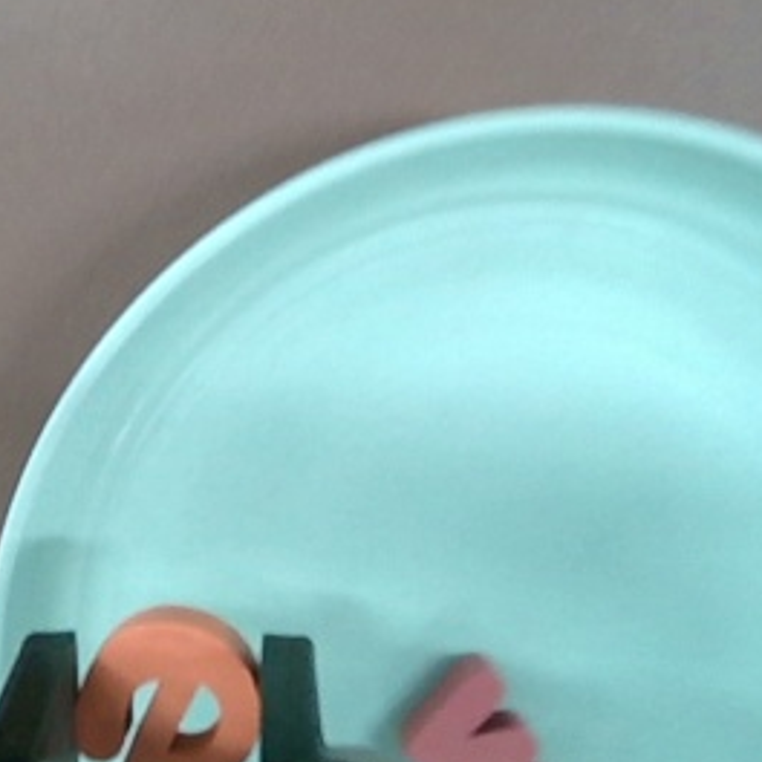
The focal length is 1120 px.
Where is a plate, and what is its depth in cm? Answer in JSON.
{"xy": [616, 402], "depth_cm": 20.9}
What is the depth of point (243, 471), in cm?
20.8
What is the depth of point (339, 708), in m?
0.216
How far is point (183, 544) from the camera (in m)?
0.209
